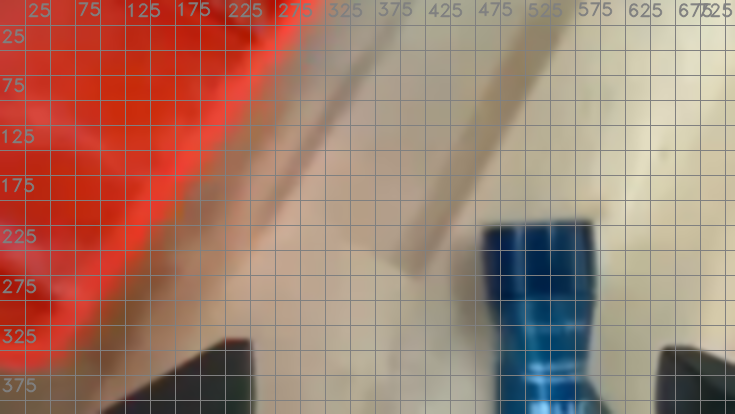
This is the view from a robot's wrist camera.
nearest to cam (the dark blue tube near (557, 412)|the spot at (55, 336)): The spot at (55, 336).
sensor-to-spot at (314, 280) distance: 0.240 m.
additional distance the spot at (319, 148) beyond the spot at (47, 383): 0.039 m.
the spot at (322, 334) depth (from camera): 0.235 m.
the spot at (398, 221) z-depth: 0.252 m.
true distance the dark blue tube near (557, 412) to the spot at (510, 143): 0.097 m.
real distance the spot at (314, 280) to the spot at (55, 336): 0.095 m.
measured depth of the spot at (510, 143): 0.269 m.
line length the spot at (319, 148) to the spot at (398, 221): 0.034 m.
